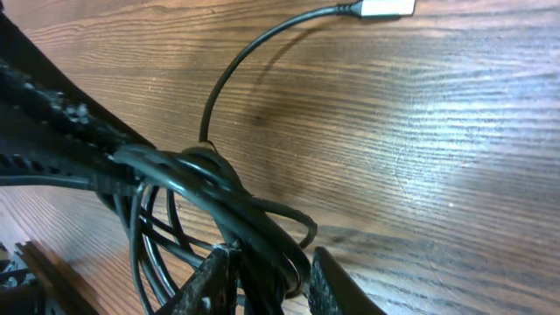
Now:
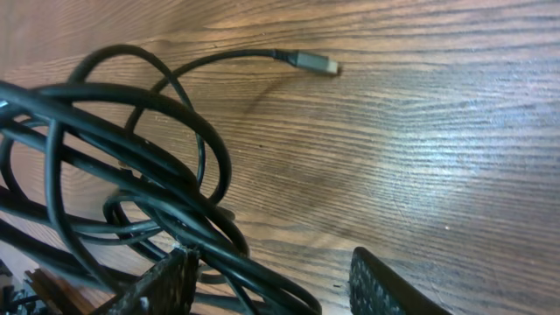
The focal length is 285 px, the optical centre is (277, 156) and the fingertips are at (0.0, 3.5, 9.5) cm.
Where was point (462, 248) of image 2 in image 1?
[465, 226]
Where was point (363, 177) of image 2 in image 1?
[364, 150]
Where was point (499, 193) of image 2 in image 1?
[509, 169]
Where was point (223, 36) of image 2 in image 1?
[222, 1]
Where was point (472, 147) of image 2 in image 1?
[483, 120]
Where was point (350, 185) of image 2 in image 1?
[350, 159]
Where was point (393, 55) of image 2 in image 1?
[404, 20]
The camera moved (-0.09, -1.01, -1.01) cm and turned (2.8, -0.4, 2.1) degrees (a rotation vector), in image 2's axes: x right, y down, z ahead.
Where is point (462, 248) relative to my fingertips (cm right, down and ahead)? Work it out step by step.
Same point in image 1: (465, 226)
Lens distortion: small
Without the rotation = (465, 226) rotated by (-2.8, 0.4, -2.1) degrees = (473, 234)
Shift in y = 234 - 248 = -14 px
Pixels from centre = 234 - 156 = 78 px
Depth = (focal length * move down - pixels from centre * move ahead) / shift = (285 * (-1.01) - 78 * (-1.01)) / (-14) = (-287.85 - (-78.78)) / (-14) = -209.07 / (-14) = 14.9 cm
Right of the camera ~ 9.8 cm
Down from the camera ~ 4.9 cm
Offset = (right, down, depth) - fingertips = (9.8, 4.9, 14.9) - (0.0, 3.5, 9.5) = (9.8, 1.4, 5.4) cm
Would closing now pinch that exact spot? no
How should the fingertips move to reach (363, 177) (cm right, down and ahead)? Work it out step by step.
Same point in image 1: (364, 150)
Lens distortion: small
Without the rotation = (364, 150) rotated by (-2.8, 0.4, -2.1) degrees = (366, 161)
Shift in y = 161 - 177 = -16 px
Pixels from centre = 161 - 156 = 5 px
Depth = (focal length * move down - pixels from centre * move ahead) / shift = (285 * (-1.01) - 5 * (-1.01)) / (-16) = (-287.85 - (-5.05)) / (-16) = -282.8 / (-16) = 17.7 cm
Right of the camera = (x - centre x) * depth / focal length = (363 - 277) * 17.7 / 285 = 5.3 cm
Down from the camera = (y - centre y) * depth / focal length = (177 - 156) * 17.7 / 285 = 1.3 cm
Offset = (right, down, depth) - fingertips = (5.3, 1.3, 17.7) - (0.0, 3.5, 9.5) = (5.3, -2.2, 8.2) cm
Would closing now pinch that exact spot? no
